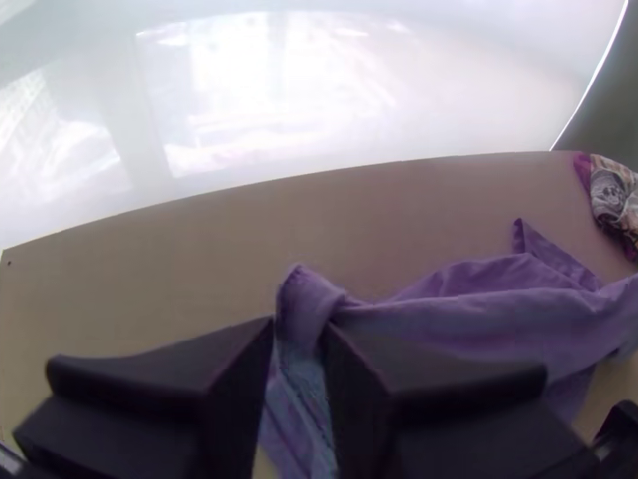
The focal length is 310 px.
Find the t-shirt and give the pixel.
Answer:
(467, 310)

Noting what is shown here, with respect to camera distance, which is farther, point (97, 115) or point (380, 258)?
point (97, 115)

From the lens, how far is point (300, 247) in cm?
30.3

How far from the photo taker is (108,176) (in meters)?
0.49

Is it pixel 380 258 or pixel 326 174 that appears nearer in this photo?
pixel 380 258

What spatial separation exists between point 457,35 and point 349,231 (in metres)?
0.52

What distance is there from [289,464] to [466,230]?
314mm

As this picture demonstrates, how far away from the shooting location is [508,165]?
440mm

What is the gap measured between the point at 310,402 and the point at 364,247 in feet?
0.53

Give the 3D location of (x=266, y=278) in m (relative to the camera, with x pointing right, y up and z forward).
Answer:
(-0.049, -0.036, 0.280)

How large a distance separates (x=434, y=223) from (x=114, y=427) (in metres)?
0.35

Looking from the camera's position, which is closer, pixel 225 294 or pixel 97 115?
pixel 225 294

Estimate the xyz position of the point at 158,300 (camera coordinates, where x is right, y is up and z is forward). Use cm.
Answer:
(-14.8, -5.6, 25.2)

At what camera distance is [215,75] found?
442mm

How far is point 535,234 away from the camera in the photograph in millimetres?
355

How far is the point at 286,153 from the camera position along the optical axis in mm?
618

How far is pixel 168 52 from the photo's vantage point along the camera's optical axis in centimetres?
37.6

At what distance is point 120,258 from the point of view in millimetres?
268
